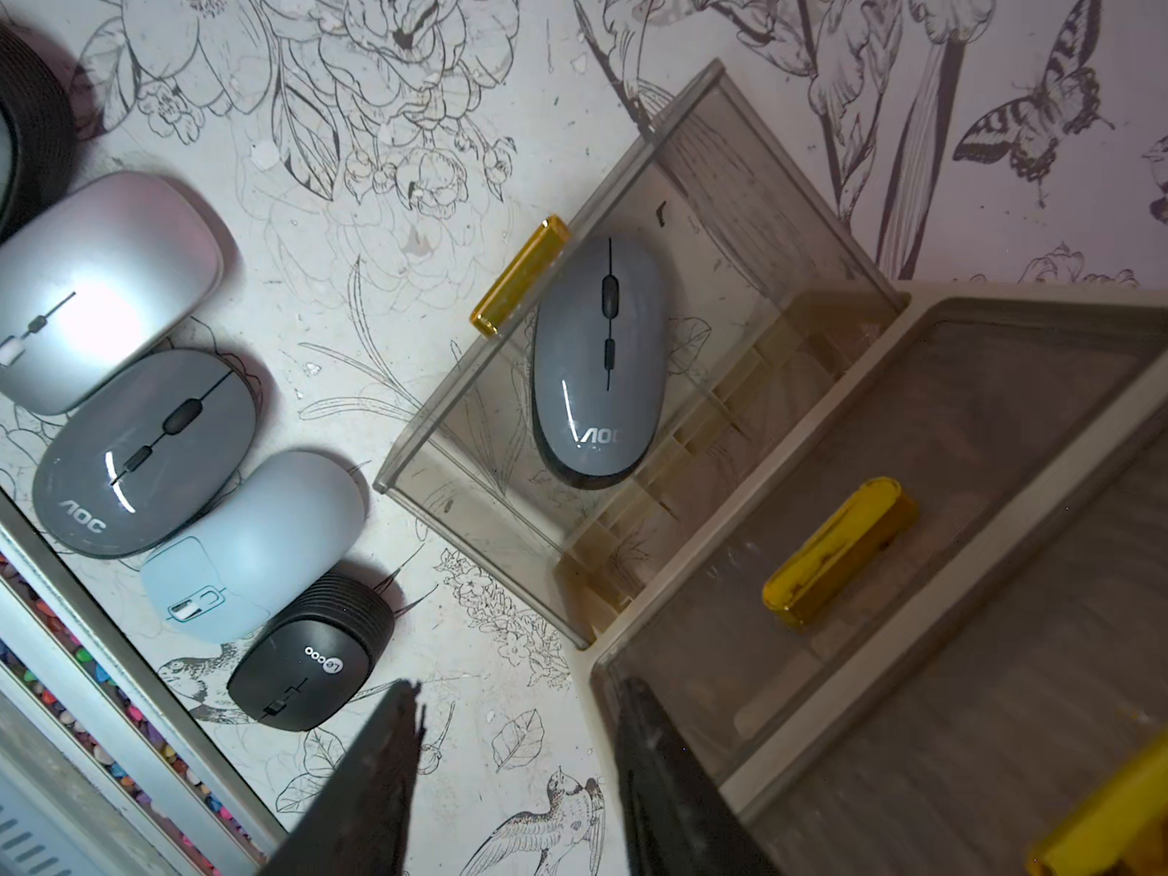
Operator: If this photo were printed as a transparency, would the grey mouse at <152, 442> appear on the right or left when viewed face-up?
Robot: left
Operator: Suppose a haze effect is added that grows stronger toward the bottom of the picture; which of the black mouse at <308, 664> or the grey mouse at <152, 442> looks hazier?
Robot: the black mouse
